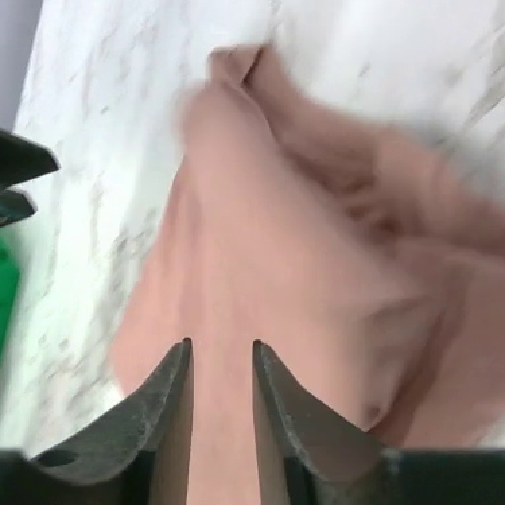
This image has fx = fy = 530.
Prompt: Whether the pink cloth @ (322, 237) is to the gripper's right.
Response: Yes.

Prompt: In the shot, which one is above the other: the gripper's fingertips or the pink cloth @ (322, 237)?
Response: The pink cloth @ (322, 237).

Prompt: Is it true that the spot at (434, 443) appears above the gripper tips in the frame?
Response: No.

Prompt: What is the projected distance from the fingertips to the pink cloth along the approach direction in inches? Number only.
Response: 2.8

